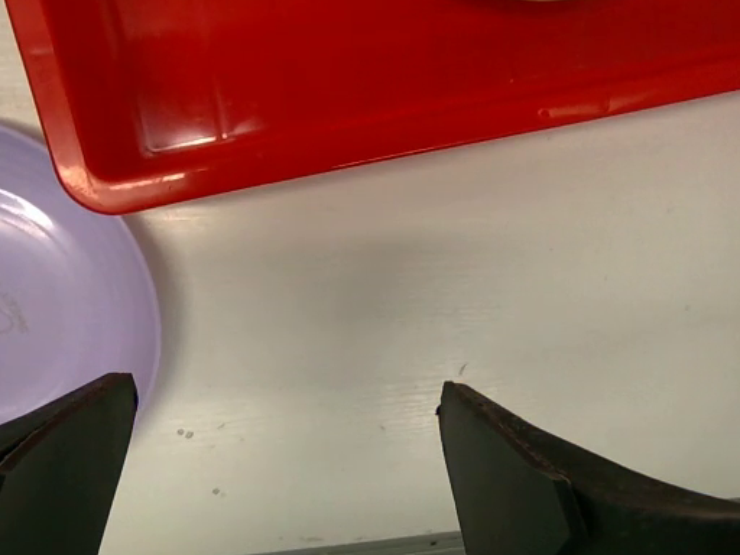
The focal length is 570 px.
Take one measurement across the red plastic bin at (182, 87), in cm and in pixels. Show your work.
Physical size ≈ 26.9 cm
Edge pixels: (35, 94), (707, 94)
Size in pixels = 707 - 35 = 672 px
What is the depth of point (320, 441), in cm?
33.3
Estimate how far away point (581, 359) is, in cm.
34.2
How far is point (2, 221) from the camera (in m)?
0.279
